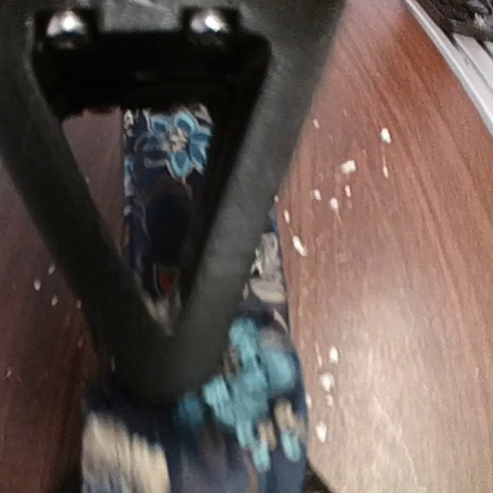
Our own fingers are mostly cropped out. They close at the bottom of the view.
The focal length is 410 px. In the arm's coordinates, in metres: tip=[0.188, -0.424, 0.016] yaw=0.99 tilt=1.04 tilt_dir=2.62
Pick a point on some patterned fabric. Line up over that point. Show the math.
Patterned fabric: pixel (207, 467)
Where the gripper would land: (191, 473)
Gap right in the image ≈ 0.005 m
Gap up in the image ≈ -0.002 m
Image right, in the arm's axes = (cos(yaw), sin(yaw)) = (cos(0.99), sin(0.99)) = (0.549, 0.836)
Image up, in the arm's axes = (-sin(yaw), cos(yaw)) = (-0.836, 0.549)
Move = gap right × image right + gap up × image up = 0.005 × (0.549, 0.836) + (-0.002) × (-0.836, 0.549) = (0.004, 0.003) m
Target = tip + move = (0.188, -0.424) + (0.004, 0.003) = (0.192, -0.421) m
Length of the move = √(0.004² + 0.003²) = 0.005 m
Lined up before the move (within 0.02 m)? 0.005 < 0.02, so yes
